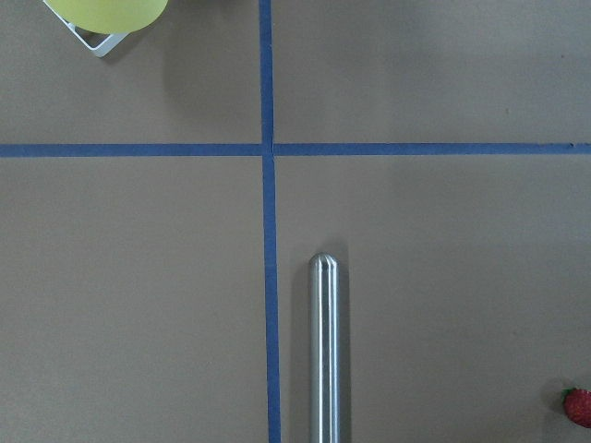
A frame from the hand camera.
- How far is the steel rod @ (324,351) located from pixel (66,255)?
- approx. 21.4cm
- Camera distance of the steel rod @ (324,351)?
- approx. 34.4cm
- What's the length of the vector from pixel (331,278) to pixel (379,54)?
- approx. 18.9cm
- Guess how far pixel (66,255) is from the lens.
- approx. 32.9cm
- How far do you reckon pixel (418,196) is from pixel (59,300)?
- approx. 29.7cm
